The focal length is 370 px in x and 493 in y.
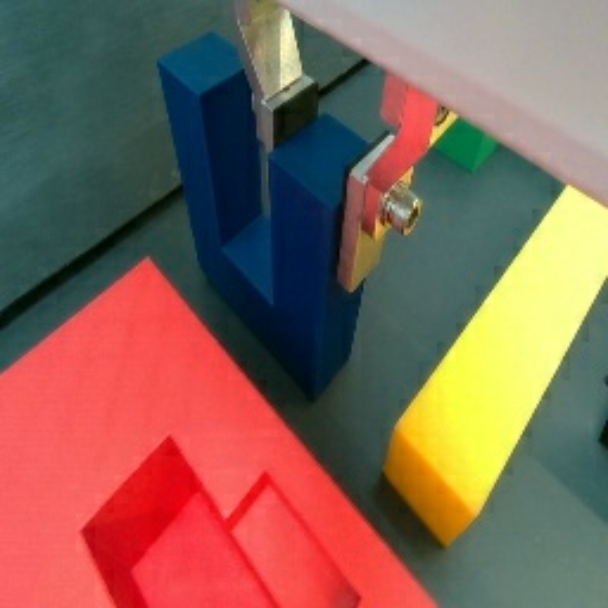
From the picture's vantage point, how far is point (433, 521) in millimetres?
158

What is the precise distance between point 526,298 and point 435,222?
9.2cm

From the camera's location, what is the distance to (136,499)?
5.22 inches

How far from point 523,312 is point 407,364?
0.06 metres

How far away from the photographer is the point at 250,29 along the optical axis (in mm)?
125

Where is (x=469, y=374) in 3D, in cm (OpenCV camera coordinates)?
(7.5, 2.2, 16.1)

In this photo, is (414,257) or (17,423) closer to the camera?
(17,423)

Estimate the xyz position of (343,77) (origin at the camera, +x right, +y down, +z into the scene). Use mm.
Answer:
(46, -170, 366)

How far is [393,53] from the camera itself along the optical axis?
0.07 metres

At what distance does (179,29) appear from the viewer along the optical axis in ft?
0.89

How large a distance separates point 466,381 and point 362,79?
0.916 ft

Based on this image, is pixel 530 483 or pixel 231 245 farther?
pixel 231 245

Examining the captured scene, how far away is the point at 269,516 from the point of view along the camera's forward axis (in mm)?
125

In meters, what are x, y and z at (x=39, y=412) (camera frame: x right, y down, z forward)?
(-0.095, 0.029, 0.135)

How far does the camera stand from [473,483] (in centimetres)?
13.8

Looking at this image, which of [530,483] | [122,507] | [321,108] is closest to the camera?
[122,507]

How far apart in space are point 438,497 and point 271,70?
13.8 cm

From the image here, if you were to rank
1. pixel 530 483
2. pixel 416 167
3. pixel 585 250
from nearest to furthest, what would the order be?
pixel 530 483
pixel 585 250
pixel 416 167

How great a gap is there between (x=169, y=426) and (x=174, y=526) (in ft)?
0.16

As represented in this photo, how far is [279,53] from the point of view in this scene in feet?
0.44

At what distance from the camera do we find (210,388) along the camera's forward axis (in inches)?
5.49

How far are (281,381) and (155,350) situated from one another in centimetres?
7.5

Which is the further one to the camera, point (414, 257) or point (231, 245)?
point (414, 257)
